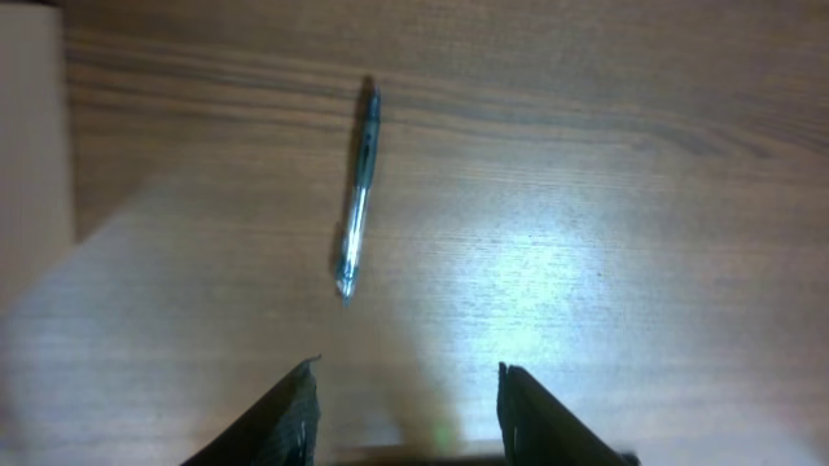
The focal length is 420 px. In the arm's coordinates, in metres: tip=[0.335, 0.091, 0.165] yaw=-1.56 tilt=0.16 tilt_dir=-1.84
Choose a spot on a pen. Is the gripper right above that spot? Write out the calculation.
Pen: at (367, 153)
Going straight down, the gripper lands at: (368, 160)
Gap right in the picture ≈ 0.000 m
Gap up in the picture ≈ 0.005 m
Picture right, in the arm's axes = (cos(yaw), sin(yaw)) = (cos(-1.56), sin(-1.56)) = (0.011, -1.000)
Picture up, in the arm's axes = (-sin(yaw), cos(yaw)) = (1.000, 0.011)
Move = gap right * picture right + gap up * picture up = 0.000 * (0.011, -1.000) + 0.005 * (1.000, 0.011) = (0.005, 0.000) m
Target = tip + move = (0.335, 0.091) + (0.005, 0.000) = (0.340, 0.091) m
Distance to move = sqrt(0.005^2 + 0.000^2) = 0.005 m
Lined up (within 0.02 m)? 0.005 < 0.02, so yes
